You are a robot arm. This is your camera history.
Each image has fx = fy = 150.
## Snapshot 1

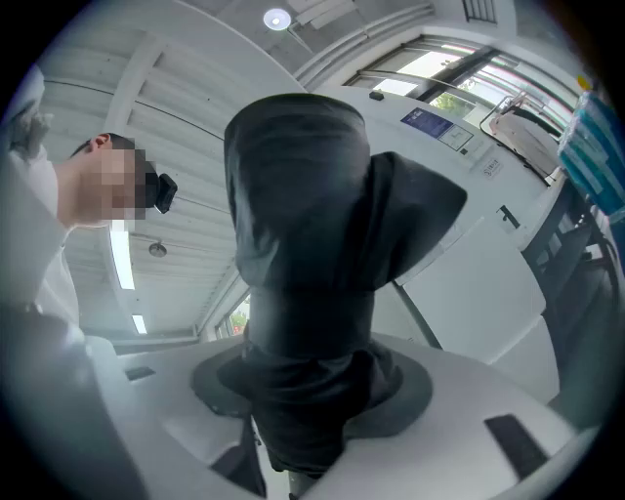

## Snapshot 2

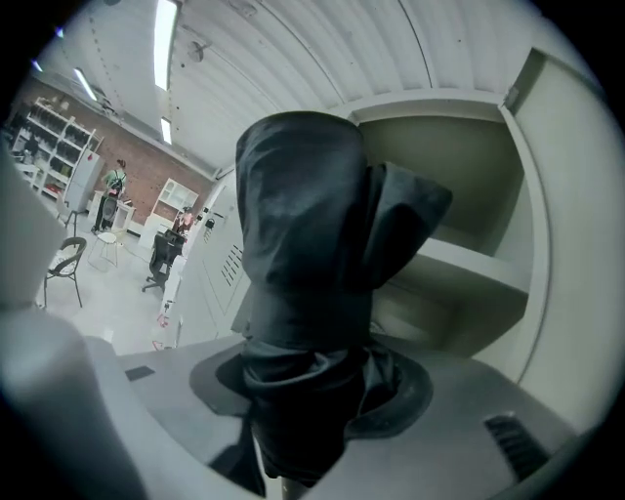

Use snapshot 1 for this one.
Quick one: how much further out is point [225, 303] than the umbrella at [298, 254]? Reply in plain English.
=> I'd say 98.6 inches.
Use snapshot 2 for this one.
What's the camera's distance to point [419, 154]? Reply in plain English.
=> I'd say 8.2 inches.
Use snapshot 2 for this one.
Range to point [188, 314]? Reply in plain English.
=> It's 12.0 inches away.
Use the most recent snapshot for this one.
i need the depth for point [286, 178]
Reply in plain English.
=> It's 2.5 inches away.
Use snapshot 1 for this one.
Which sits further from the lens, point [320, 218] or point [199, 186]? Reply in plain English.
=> It would be point [199, 186].
